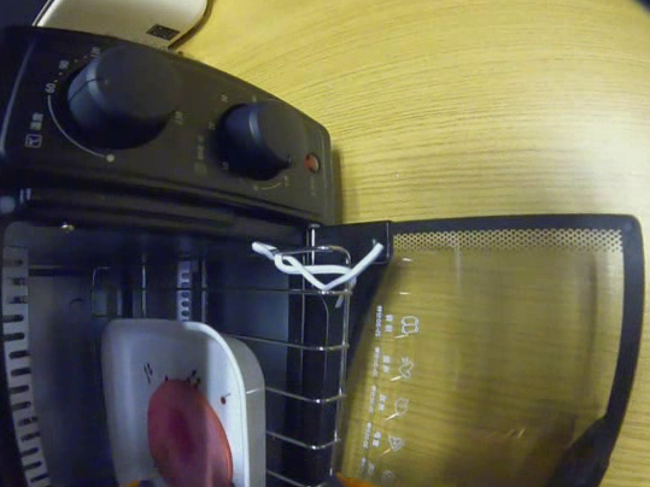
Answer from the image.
Prompt: what's the real distance the open toaster oven door at (x=492, y=362) to point (x=484, y=444)
Tell me briefly.
Response: Estimated: 4.7 centimeters.

Prompt: Tell me the distance from the camera to point (x=358, y=112). Answer in a sentence.
Response: It's 25.2 centimeters away.

Prompt: Is the open toaster oven door at (x=492, y=362) less than 9 centimeters out from the lens?
Response: No.

Prompt: Is the distance from the camera to point (x=466, y=172) smaller than the distance from the camera to point (x=294, y=128)?
Response: No.

Prompt: Range to point (x=58, y=57)? Answer in a sentence.
Response: It's 9.9 centimeters away.

